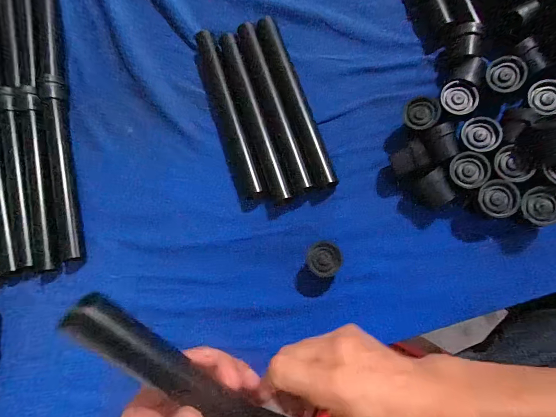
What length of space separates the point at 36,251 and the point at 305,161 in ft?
1.160

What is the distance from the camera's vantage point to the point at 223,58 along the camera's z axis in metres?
0.390

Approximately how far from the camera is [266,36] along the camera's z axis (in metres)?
0.375

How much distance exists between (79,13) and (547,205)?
24.54 inches

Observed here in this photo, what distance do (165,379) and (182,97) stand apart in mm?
327

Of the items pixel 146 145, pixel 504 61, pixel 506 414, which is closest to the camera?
pixel 506 414

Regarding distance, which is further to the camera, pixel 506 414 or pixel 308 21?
pixel 308 21

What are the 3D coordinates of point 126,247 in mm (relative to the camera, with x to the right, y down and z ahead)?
(-183, 48, 412)

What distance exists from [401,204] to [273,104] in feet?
0.595

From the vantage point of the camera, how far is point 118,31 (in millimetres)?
461

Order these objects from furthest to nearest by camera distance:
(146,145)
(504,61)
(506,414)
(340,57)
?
(146,145)
(340,57)
(504,61)
(506,414)

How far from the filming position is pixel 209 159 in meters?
0.391

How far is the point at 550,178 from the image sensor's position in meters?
0.248

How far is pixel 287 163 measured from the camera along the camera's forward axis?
34.8 centimetres

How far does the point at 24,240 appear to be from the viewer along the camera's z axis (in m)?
0.435

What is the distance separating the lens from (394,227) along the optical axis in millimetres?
317

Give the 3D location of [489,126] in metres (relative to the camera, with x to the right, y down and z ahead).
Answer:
(0.199, -0.077, 0.273)

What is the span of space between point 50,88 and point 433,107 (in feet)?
1.567

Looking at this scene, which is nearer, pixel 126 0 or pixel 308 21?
pixel 308 21

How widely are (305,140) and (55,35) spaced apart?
15.72 inches

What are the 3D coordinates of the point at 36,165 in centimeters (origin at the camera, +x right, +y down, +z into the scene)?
(-30.7, -5.6, 44.6)

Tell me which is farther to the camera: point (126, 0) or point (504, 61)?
point (126, 0)

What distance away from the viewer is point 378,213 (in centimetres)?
32.4
